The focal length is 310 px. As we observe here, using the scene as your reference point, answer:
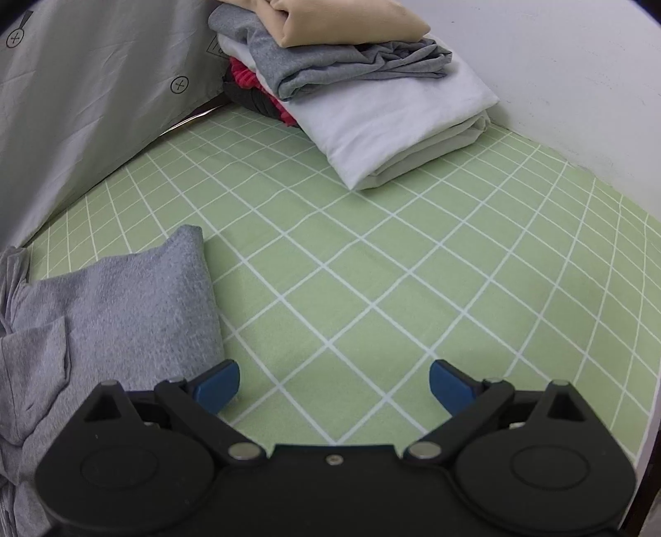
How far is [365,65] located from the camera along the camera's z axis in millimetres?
238

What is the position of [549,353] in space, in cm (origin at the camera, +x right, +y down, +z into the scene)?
(14.1, 4.4, 16.6)

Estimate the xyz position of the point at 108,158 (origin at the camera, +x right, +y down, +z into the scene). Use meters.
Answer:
(-0.335, -0.191, 0.330)

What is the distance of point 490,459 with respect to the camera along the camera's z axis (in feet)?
0.162

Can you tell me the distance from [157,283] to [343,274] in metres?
0.144

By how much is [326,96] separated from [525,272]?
0.227 metres

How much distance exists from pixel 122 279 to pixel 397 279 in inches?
9.00

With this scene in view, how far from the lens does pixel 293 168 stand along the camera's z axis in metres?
0.299

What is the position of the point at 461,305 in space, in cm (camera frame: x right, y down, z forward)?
(8.2, 1.2, 19.3)

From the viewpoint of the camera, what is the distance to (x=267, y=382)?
17.0 centimetres

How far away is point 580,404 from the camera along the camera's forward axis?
0.064 meters

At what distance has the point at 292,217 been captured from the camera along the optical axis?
0.251 m

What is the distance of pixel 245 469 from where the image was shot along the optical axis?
0.051m

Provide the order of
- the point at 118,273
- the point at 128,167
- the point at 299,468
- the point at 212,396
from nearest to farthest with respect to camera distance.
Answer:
the point at 299,468 → the point at 212,396 → the point at 118,273 → the point at 128,167

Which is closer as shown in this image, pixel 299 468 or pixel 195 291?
pixel 299 468

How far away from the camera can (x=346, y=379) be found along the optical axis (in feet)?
0.554

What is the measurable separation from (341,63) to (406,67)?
0.259ft

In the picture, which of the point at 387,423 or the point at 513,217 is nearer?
the point at 387,423

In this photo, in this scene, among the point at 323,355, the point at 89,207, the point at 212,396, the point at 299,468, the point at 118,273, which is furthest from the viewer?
the point at 89,207

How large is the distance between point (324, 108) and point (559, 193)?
0.875 feet

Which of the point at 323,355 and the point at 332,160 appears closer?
the point at 323,355

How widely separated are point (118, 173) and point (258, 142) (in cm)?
22.7

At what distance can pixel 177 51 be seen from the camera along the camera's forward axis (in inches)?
11.39
